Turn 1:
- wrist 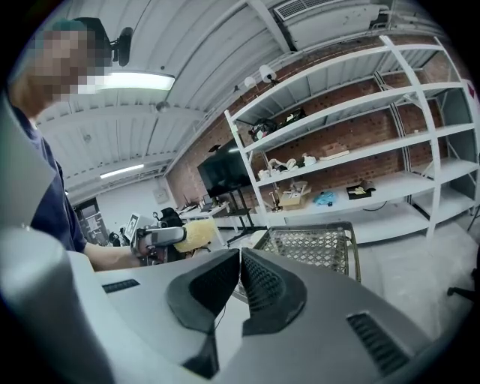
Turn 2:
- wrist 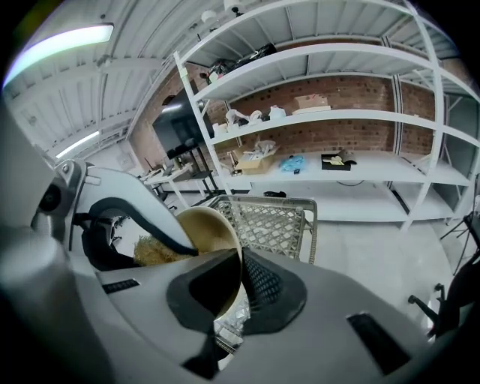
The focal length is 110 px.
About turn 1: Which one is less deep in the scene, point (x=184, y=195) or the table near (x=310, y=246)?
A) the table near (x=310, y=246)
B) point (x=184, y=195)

A)

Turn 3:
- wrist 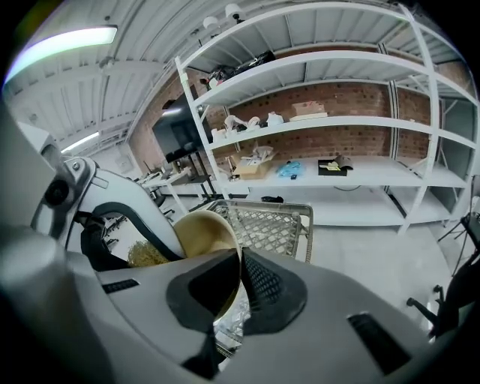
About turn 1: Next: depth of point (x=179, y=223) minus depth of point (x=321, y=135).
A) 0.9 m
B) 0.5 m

A)

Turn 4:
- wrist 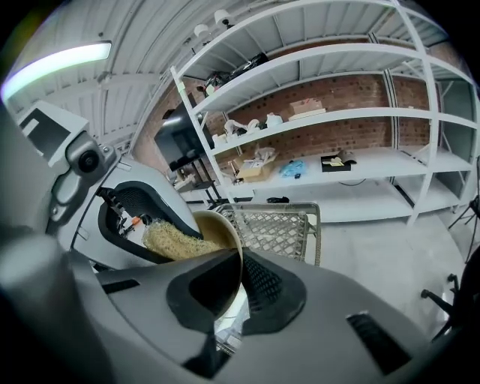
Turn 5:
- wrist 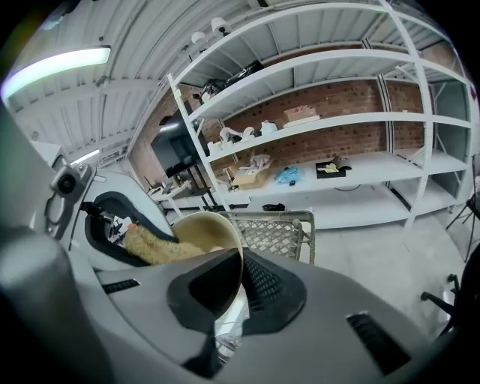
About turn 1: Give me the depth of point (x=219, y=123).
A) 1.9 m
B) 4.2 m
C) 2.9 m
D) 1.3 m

A)

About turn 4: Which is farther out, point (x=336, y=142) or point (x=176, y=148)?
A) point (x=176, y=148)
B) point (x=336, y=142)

A)

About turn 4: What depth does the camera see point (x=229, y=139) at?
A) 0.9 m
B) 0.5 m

A)

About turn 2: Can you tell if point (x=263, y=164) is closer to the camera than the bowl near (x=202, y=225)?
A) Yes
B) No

B)

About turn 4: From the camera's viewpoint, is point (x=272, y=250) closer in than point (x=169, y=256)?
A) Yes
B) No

B)

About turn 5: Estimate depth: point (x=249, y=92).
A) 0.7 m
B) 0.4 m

A)

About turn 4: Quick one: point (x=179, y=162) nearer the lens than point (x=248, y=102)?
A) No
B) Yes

A)

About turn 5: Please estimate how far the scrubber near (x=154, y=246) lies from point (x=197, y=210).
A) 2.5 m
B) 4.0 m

A)

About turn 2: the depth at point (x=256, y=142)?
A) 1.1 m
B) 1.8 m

A)

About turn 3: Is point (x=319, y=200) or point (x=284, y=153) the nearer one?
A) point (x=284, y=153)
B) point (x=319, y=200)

B)

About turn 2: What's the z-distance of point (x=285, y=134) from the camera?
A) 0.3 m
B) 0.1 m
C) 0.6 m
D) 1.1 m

D)

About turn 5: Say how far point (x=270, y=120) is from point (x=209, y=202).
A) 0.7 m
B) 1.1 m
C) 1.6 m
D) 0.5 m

C)

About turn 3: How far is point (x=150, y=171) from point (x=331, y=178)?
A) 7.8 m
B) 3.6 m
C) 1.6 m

B)

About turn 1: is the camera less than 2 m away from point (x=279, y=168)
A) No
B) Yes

B)

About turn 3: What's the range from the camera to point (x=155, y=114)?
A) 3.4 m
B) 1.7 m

B)

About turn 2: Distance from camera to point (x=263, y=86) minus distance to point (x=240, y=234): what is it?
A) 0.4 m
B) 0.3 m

A)

